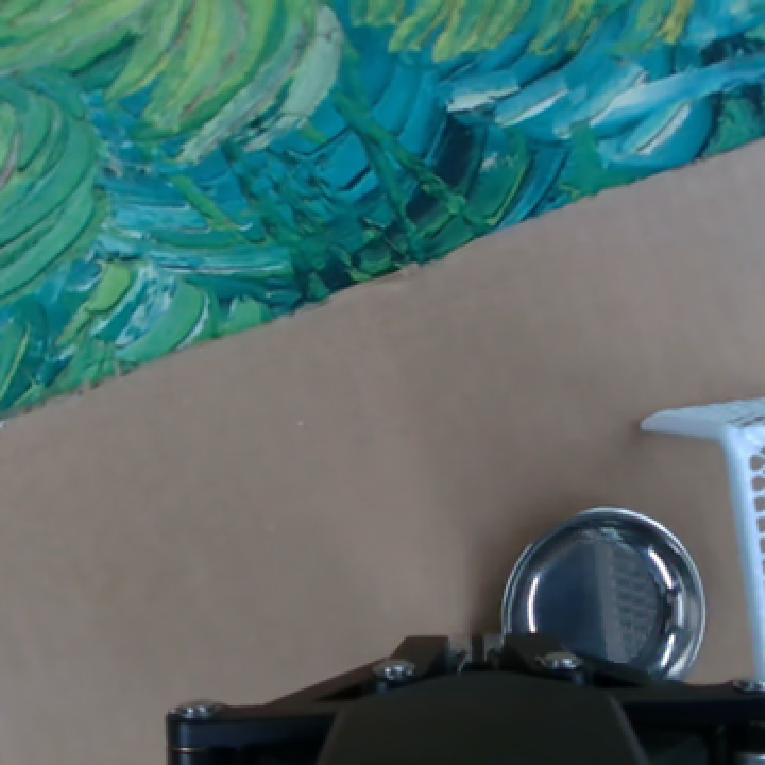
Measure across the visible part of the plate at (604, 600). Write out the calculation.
True size ≈ 5.9 cm
Edge pixels: (520, 559), (704, 610)
Size in pixels = √((704 − 520)² + (610 − 559)²) = 191 px
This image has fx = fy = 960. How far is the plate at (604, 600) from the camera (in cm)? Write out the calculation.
Distance = focal length × true size ÷ size in pixels = 960 × 5.9 ÷ 191 = 29.7 cm
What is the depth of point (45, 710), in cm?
26.3
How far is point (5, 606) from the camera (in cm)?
26.1
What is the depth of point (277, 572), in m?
0.27
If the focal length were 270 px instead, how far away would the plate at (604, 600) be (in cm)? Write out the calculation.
Distance = focal length × true size ÷ size in pixels = 270 × 5.9 ÷ 191 = 8.3 cm
